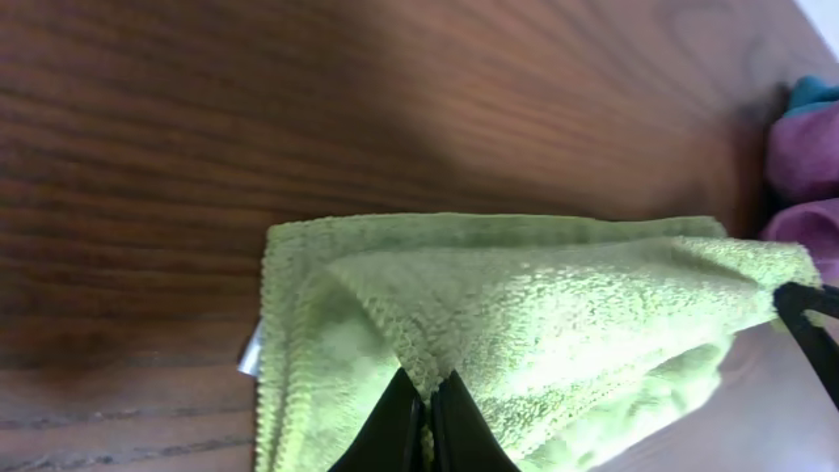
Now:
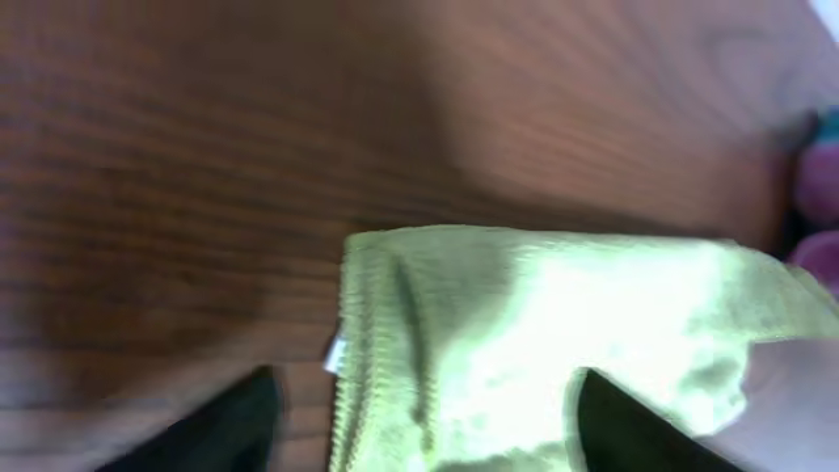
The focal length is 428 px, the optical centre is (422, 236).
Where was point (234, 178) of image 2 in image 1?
[118, 167]
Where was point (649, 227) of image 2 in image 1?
[612, 206]
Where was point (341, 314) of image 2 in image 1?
[261, 311]
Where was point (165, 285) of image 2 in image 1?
[39, 288]
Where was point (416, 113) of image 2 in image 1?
[336, 91]
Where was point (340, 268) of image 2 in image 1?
[261, 262]
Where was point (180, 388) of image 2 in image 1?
[66, 402]
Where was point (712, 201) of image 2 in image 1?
[679, 177]
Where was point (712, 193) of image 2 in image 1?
[679, 169]
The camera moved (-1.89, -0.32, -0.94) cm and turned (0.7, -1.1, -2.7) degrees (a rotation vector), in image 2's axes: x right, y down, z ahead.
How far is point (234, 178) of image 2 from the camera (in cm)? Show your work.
Match in image 1: (118, 167)
Lens distortion: small
With the camera's turn undone = (118, 167) rotated by (-0.7, 1.1, 2.7) degrees = (134, 159)
Shift in x = 134 - 234 = -100 px
Pixels from centre = 134 - 422 = -288 px
Depth = (focal length * move right - pixels from centre * move ahead) / shift = (428 * (-1.89) - (-288) * (-0.94)) / (-100) = (-808.92 - 270.72) / (-100) = -1079.64 / (-100) = 10.8 cm
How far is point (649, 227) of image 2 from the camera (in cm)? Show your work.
Match in image 1: (612, 206)
Lens distortion: small
With the camera's turn undone = (612, 206) rotated by (-0.7, 1.1, 2.7) degrees = (623, 220)
Shift in x = 623 - 649 = -26 px
Pixels from centre = 623 - 422 = 201 px
Depth = (focal length * move right - pixels from centre * move ahead) / shift = (428 * (-1.89) - 201 * (-0.94)) / (-26) = (-808.92 - (-188.94)) / (-26) = -619.98 / (-26) = 23.8 cm
